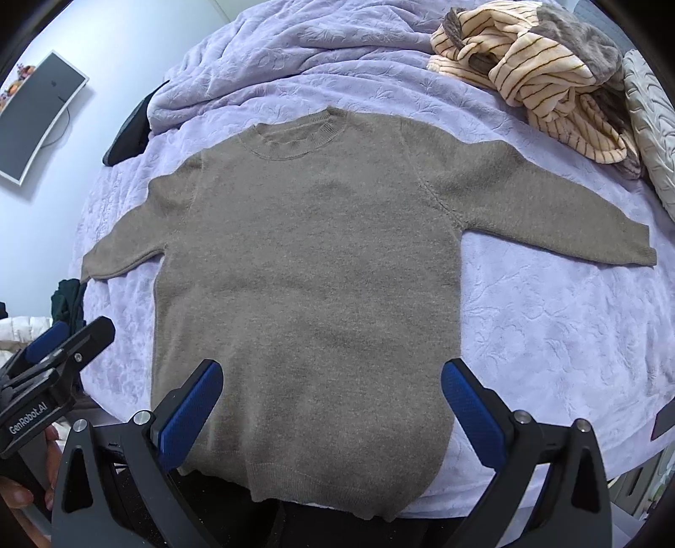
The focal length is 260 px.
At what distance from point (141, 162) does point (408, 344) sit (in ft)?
2.192

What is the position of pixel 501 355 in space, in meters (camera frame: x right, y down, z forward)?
(0.175, 0.070, 0.219)

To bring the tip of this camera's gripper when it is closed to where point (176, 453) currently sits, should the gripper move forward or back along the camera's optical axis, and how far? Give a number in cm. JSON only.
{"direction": "back", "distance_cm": 6.7}

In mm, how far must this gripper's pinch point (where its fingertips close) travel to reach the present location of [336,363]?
138

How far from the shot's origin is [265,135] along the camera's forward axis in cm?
36.3

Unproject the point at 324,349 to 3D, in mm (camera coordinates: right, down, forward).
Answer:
(-7, 64, 267)

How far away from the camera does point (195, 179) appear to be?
14.82 inches

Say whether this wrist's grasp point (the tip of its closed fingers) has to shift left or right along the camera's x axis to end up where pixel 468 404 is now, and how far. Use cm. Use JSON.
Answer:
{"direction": "right", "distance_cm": 5.2}

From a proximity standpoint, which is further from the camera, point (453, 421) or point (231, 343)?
point (231, 343)

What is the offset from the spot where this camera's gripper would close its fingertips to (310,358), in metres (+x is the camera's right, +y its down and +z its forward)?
(-0.023, 0.038, 0.138)

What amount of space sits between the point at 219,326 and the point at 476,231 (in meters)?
0.333

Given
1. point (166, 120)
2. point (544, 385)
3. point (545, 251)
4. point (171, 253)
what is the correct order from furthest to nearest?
point (166, 120) → point (171, 253) → point (545, 251) → point (544, 385)

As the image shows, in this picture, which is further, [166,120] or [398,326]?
[166,120]

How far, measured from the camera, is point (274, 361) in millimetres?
267

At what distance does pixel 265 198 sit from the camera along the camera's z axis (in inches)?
13.18

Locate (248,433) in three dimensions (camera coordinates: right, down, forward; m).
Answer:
(-0.094, 0.164, 0.249)

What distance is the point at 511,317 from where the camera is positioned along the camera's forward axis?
22.6 cm

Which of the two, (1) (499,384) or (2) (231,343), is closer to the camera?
(1) (499,384)

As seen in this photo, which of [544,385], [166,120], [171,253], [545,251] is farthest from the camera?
[166,120]

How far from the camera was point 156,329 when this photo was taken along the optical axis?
0.325 m

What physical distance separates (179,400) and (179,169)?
0.461 meters

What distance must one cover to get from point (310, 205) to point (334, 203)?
0.102ft

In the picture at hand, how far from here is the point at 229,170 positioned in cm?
36.2

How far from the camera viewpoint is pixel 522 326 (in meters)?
0.220

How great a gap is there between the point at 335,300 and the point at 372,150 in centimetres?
20.9

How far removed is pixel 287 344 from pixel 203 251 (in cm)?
18.5

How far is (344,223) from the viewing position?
0.979ft
